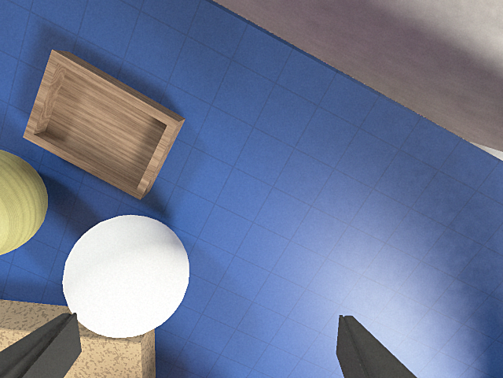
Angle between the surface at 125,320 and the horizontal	22°
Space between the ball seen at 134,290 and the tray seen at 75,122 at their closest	0.4 in
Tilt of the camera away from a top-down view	19°
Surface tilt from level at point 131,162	0°
